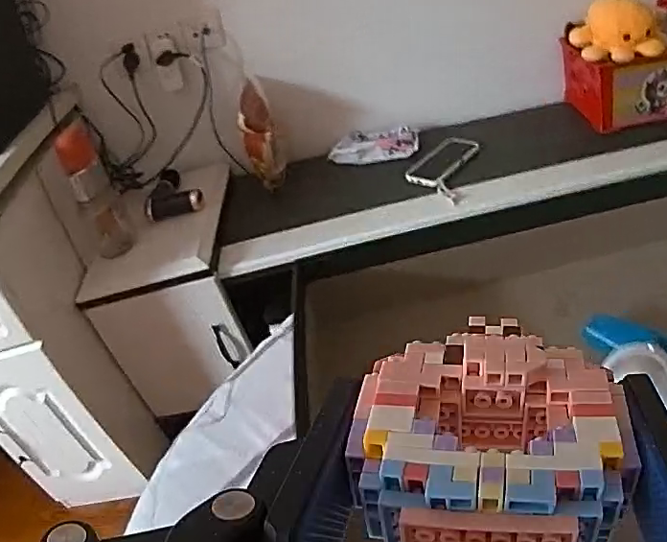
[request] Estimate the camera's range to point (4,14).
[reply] The depth is 96.3 centimetres.
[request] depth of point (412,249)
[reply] 36.3 centimetres, roughly.
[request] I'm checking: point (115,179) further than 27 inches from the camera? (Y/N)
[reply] Y
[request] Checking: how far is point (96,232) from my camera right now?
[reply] About 111.2 centimetres from the camera.
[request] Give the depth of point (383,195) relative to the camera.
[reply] Close to 111.2 centimetres.
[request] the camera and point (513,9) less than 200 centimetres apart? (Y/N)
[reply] Y
